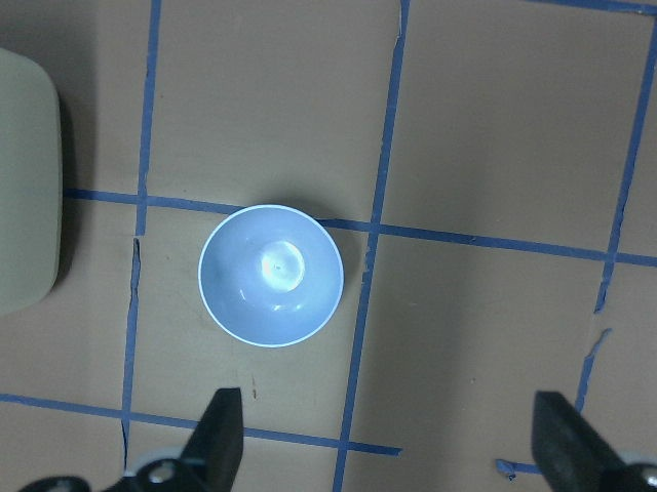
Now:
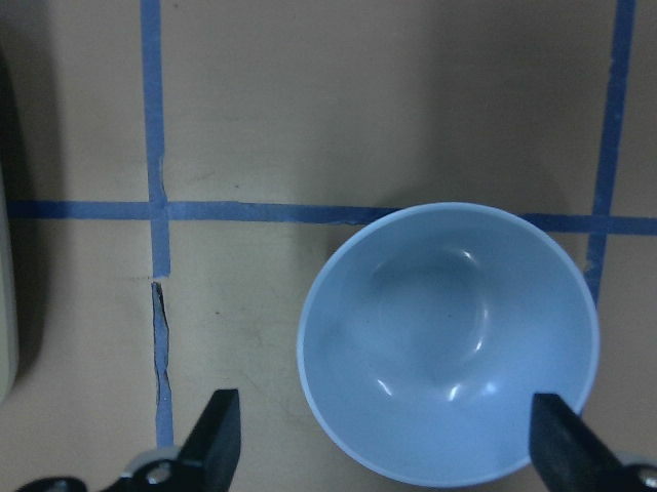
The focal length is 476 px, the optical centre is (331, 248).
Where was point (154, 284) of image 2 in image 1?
[135, 239]
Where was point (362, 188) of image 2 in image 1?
[250, 197]
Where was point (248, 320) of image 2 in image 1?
[184, 264]
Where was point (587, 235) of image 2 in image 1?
[367, 233]
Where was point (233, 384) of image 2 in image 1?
[172, 298]
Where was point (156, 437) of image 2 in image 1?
[127, 327]
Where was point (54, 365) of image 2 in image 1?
[76, 280]
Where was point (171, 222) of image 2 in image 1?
[148, 207]
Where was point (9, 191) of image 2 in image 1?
[64, 182]
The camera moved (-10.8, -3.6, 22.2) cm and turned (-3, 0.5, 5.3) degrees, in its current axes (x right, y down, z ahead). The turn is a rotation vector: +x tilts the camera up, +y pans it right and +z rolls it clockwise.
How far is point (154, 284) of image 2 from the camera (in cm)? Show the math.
In image 1: (135, 239)
Lens distortion: small
Corrected for the turn = (135, 239) rotated by (3, -0.5, -5.3) degrees = (129, 232)
Disparity in y = 232 - 284 = -52 px
Pixels from centre = 232 - 248 = -16 px
Depth = (focal length · move down - pixels from centre · move ahead) / disparity = (476 · (-3.6) - (-16) · 22.2) / (-52) = (-1713.6 - (-355.2)) / (-52) = -1358.4 / (-52) = 26.1 cm
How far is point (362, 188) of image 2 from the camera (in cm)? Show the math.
In image 1: (250, 197)
Lens distortion: small
Corrected for the turn = (250, 197) rotated by (3, -0.5, -5.3) degrees = (240, 180)
Disparity in x = 240 - 362 = -122 px
Pixels from centre = 240 - 331 = -91 px
Depth = (focal length · move right - pixels from centre · move ahead) / disparity = (476 · (-10.8) - (-91) · 22.2) / (-122) = (-5140.8 - (-2020.2)) / (-122) = -3120.6 / (-122) = 25.6 cm
